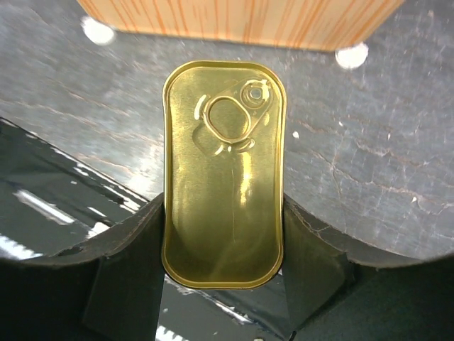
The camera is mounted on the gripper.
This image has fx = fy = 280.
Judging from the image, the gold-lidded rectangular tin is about 10.5 centimetres long.
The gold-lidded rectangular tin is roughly 5.5 centimetres across.
